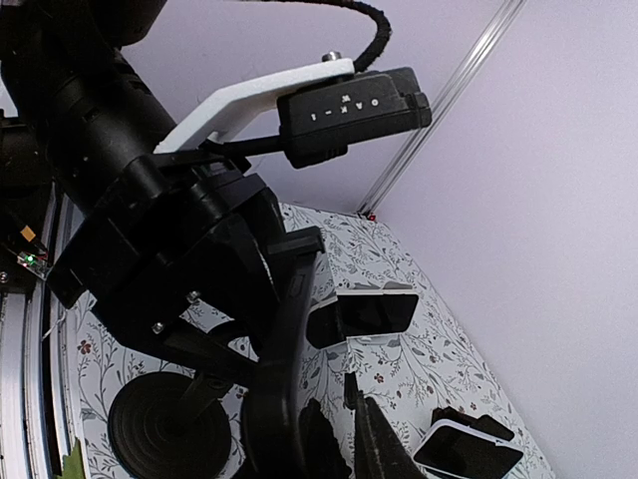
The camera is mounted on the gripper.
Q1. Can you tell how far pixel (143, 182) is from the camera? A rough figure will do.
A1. 0.08m

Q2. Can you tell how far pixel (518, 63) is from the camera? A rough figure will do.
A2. 0.62m

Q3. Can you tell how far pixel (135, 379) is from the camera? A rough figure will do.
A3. 0.26m

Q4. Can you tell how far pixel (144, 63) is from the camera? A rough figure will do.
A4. 0.44m

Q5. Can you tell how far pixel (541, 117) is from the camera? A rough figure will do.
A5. 0.58m

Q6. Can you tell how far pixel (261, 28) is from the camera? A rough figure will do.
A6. 0.49m

